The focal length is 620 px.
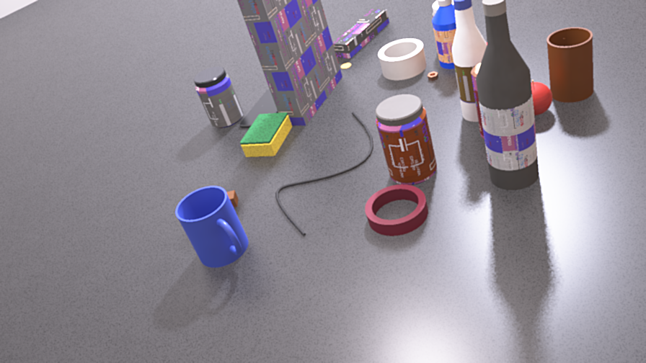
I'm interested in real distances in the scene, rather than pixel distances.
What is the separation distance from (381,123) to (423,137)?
7.2 centimetres

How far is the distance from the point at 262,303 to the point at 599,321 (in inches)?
18.11

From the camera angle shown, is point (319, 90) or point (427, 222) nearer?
point (427, 222)

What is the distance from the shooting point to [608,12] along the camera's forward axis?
1.348 m

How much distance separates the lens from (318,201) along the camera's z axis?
1.094m

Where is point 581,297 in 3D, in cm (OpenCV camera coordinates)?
(32.6, 14.6, 78.5)

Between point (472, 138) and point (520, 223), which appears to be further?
point (472, 138)

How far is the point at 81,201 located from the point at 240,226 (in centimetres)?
47.6

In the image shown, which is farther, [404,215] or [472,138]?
[472,138]

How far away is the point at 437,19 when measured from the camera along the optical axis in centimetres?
128.8

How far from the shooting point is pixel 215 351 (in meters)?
0.881

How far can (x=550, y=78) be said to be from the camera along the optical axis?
44.51 inches

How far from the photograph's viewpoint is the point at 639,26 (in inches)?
49.92

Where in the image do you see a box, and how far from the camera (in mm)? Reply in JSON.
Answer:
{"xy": [360, 33], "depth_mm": 1529}

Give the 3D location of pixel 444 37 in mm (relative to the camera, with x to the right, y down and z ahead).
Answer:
(253, -301, 1297)

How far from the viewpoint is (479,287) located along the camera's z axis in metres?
0.843

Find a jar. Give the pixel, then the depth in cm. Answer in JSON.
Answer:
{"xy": [406, 139], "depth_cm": 99.6}

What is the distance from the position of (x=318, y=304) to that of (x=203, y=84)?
2.096 ft

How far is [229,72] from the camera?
164.8 cm

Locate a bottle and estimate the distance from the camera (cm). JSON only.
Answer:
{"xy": [506, 105], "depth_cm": 88.7}
